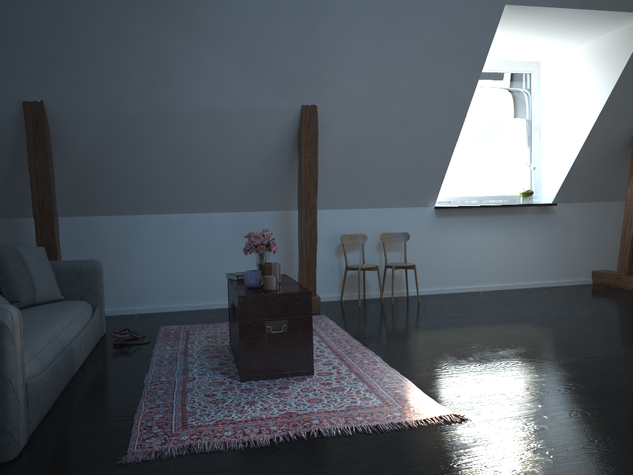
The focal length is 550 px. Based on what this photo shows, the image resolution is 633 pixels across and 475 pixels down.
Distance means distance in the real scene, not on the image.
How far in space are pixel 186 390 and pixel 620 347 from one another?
278cm

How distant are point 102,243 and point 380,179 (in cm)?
277

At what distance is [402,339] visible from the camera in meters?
3.99

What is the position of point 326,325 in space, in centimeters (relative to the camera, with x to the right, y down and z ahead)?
(8, 72, 451)

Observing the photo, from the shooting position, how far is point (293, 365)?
3.15 m

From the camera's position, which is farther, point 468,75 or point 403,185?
point 403,185

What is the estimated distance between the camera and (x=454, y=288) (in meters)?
6.02

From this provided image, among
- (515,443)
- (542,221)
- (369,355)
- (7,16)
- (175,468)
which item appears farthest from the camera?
(542,221)

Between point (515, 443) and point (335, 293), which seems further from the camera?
point (335, 293)

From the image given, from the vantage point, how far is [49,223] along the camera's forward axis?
14.8 ft

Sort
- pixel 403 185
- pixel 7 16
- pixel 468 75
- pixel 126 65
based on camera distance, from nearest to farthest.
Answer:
pixel 7 16
pixel 126 65
pixel 468 75
pixel 403 185

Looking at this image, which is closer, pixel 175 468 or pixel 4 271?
pixel 175 468

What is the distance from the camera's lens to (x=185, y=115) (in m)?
4.63

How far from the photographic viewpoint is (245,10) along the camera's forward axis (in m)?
4.12

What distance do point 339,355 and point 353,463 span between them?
1.50 m

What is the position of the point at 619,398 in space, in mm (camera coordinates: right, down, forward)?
(1478, 785, 2673)

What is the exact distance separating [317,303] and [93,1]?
9.88 feet

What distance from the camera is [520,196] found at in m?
6.22

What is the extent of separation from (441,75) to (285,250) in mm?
2237

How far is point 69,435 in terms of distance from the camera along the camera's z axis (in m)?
2.40

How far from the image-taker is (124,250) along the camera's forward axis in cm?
524

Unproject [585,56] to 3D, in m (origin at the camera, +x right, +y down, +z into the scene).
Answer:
(2.76, -1.86, 5.62)

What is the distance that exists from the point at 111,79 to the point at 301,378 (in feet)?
9.18
